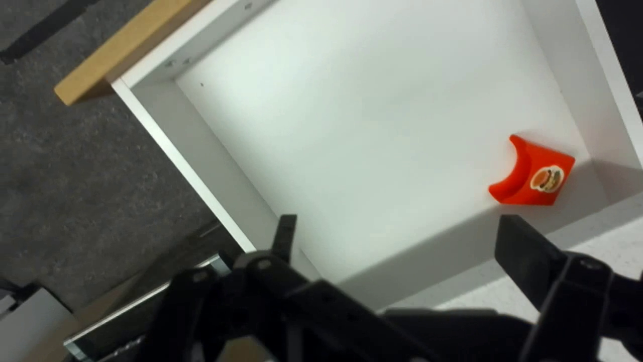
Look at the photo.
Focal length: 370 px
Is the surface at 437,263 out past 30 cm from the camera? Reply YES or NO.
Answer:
YES
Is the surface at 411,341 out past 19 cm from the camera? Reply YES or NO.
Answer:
NO
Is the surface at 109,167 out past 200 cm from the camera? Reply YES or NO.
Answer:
NO
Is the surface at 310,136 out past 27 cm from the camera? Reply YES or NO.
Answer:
YES
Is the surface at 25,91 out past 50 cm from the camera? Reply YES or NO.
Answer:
YES
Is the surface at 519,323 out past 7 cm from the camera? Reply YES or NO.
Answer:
YES
